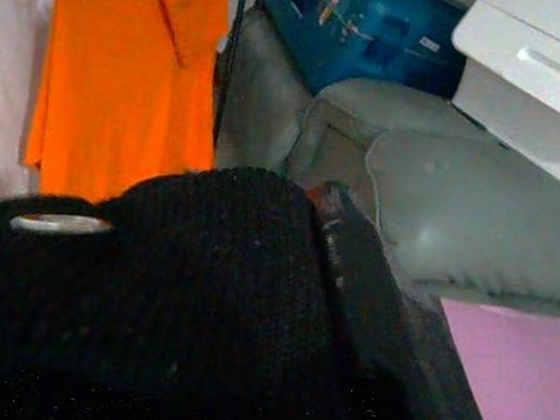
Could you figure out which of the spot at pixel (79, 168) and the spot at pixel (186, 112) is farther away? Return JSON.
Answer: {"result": "spot at pixel (186, 112)"}
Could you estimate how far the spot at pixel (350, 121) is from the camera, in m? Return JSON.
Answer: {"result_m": 0.84}
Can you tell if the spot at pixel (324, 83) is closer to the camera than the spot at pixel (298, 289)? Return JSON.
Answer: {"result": false}
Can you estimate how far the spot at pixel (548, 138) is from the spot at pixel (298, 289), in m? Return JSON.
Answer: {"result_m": 0.88}
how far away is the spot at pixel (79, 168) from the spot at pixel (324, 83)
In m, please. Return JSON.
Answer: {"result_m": 0.50}
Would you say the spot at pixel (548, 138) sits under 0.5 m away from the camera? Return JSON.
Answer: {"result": false}
